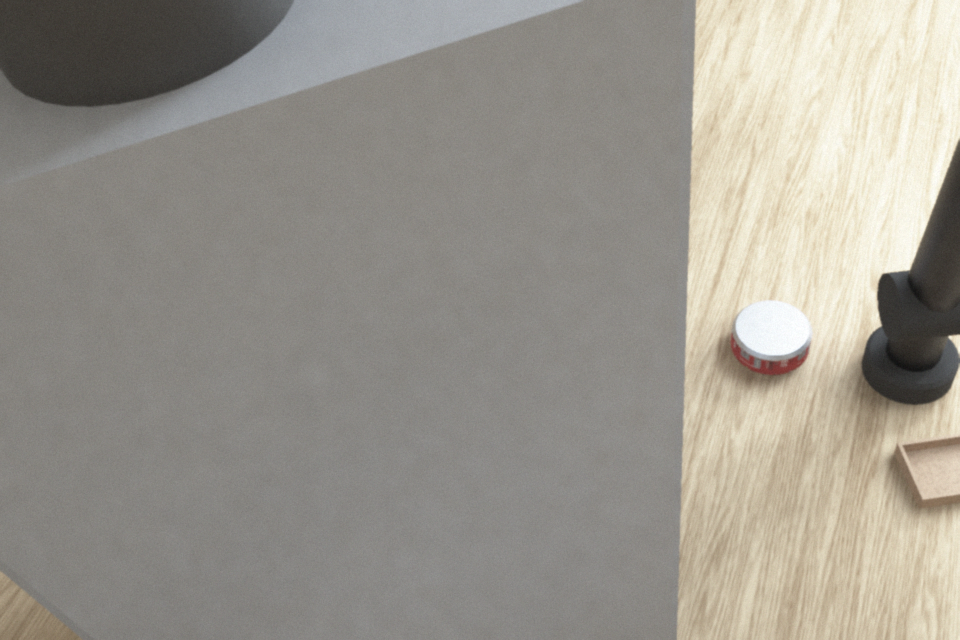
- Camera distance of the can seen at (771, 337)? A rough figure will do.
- 40 inches.
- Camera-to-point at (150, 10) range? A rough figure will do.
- 11 inches.
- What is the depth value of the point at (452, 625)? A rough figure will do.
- 24 inches.
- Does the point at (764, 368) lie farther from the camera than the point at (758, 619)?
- Yes.
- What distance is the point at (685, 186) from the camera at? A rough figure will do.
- 15 inches.
